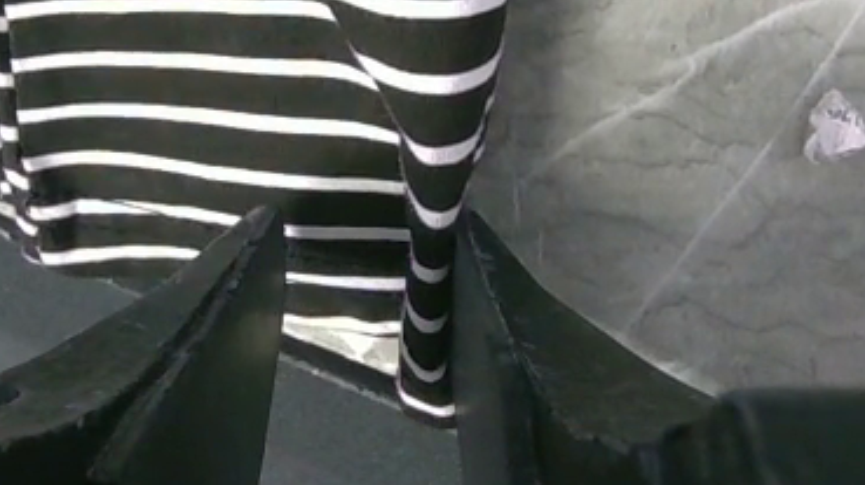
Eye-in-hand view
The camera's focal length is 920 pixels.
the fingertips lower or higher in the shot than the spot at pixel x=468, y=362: higher
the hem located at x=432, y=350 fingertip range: 0.024 m
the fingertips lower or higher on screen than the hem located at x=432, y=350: higher
